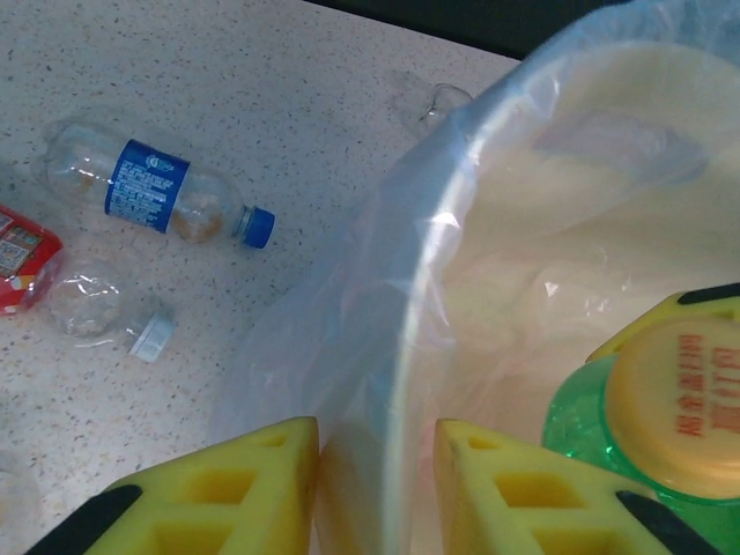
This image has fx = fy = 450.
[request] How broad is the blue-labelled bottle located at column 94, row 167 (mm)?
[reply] 53
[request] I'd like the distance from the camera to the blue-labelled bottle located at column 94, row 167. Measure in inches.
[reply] 11.4
